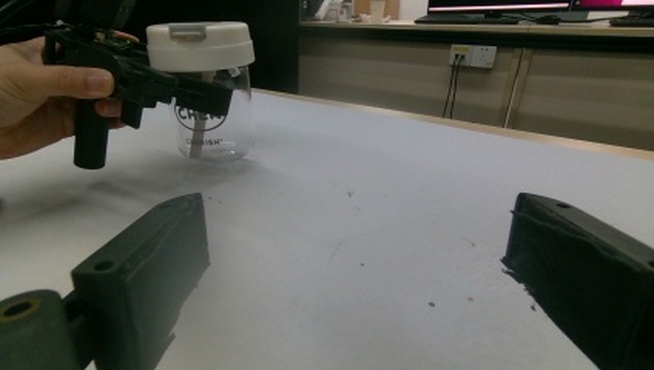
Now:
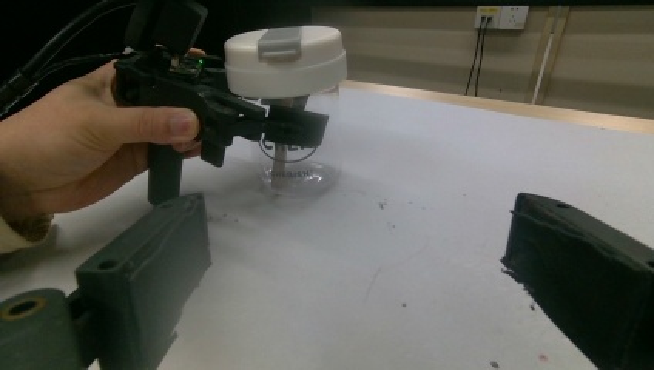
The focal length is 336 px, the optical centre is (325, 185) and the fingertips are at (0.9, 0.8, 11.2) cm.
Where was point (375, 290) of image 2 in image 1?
[339, 255]
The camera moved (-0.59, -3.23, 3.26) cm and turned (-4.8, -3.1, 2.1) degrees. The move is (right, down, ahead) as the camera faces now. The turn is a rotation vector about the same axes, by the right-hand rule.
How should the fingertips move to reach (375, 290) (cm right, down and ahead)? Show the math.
In image 1: (339, 255)
Lens distortion: small
With the camera's turn undone = (339, 255) rotated by (4.8, 3.1, -2.1) degrees = (359, 225)
Disparity in y = 225 − 290 = -65 px
Pixels from centre = 225 − 185 = 40 px
Depth = (focal length × move down − pixels from centre × move ahead) ÷ disparity = (336 × (-3.23) − 40 × 3.26) ÷ (-65) = (-1085.28 − 130.4) ÷ (-65) = -1215.68 ÷ (-65) = 18.7 cm
Right of the camera = (x − centre x) × depth ÷ focal length = (375 − 325) × 18.7 ÷ 336 = 2.8 cm
Down from the camera = (y − centre y) × depth ÷ focal length = (290 − 185) × 18.7 ÷ 336 = 5.8 cm
Offset = (right, down, depth) − fingertips = (2.8, 5.8, 18.7) − (0.9, 0.8, 11.2) = (1.9, 5.0, 7.5) cm
Between the fingers? no
